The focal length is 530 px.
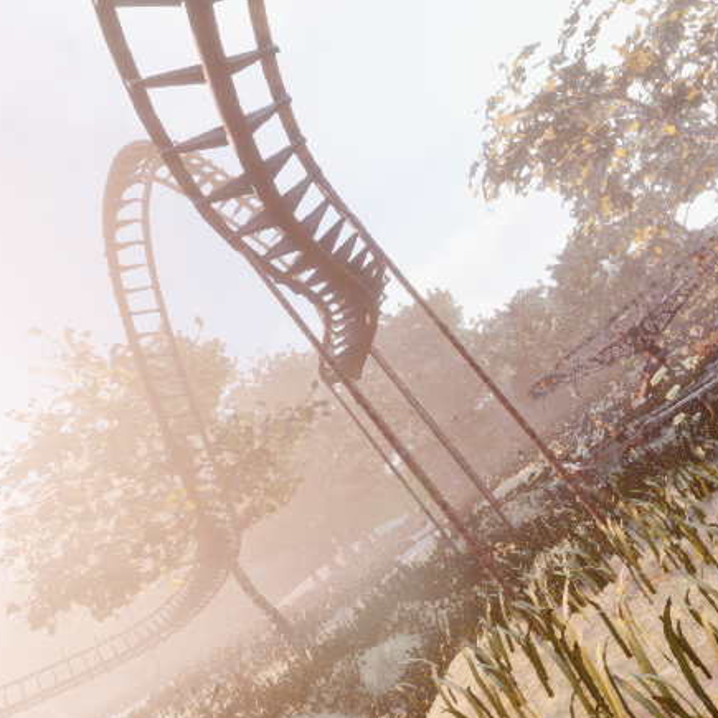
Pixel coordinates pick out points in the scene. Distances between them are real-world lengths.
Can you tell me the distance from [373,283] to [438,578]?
1135cm

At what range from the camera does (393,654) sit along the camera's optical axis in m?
14.7

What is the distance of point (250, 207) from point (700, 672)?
3109 cm

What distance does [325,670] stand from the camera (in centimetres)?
1484

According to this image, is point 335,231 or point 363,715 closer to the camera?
point 335,231

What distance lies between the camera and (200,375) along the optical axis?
30206 millimetres

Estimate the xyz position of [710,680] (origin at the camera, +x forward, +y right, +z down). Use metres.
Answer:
(4.36, 3.29, 3.01)

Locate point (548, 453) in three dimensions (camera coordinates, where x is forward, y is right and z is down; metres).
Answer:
(9.12, 3.47, 1.72)

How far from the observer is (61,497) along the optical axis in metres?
24.2

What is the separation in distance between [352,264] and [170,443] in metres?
14.4

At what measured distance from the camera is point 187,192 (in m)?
9.86

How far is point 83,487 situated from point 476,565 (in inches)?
728

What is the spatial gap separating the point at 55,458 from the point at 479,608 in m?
21.8

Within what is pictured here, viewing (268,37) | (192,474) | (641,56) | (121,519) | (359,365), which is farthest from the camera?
(641,56)

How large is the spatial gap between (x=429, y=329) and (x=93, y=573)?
199 feet

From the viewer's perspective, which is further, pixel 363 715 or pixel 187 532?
pixel 187 532

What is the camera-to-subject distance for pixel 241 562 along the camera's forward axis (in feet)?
245

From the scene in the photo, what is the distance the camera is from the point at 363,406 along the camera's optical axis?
10.1 meters

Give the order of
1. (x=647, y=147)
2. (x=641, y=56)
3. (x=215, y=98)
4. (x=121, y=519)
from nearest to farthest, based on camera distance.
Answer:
(x=215, y=98), (x=121, y=519), (x=641, y=56), (x=647, y=147)

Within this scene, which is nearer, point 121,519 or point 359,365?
point 359,365

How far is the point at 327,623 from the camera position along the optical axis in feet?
112

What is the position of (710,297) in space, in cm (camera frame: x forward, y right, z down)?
(4731, 3378, -583)

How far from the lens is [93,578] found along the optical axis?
25.2m
